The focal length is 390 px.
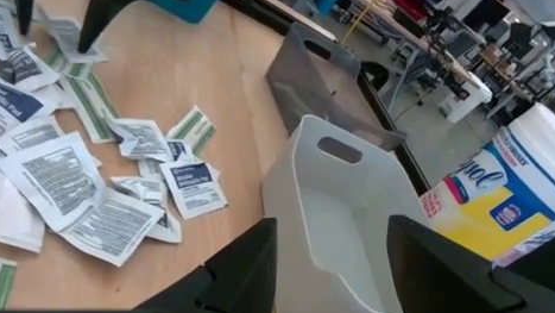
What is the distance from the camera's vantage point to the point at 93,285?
227mm

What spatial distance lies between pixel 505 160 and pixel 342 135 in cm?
14.9

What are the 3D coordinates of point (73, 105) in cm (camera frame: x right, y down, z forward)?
(-16.0, -4.0, 30.9)

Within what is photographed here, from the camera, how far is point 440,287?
0.239 feet

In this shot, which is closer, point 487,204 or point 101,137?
point 101,137

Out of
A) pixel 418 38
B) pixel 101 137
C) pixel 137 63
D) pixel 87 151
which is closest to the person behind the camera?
pixel 87 151

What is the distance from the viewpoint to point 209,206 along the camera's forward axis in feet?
1.056

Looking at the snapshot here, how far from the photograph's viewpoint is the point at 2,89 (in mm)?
270

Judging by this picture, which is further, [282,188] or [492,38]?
[492,38]

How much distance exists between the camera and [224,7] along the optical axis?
647 millimetres

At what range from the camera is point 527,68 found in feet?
13.337

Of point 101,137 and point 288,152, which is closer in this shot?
point 101,137

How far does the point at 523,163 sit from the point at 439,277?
0.310 m

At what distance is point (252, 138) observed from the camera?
0.432 metres

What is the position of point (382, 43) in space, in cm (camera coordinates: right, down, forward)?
(123.4, -132.6, 450.9)

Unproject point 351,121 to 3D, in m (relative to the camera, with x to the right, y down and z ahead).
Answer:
(0.083, -0.038, 0.429)

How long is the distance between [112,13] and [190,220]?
0.639 feet

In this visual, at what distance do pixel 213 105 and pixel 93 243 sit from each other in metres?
0.227

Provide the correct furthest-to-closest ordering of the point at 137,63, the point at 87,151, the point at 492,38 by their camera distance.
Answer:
the point at 492,38, the point at 137,63, the point at 87,151

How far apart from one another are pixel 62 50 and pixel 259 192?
21.2 centimetres

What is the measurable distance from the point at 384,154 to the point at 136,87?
0.257m

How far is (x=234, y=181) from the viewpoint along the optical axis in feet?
1.196

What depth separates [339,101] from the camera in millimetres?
606
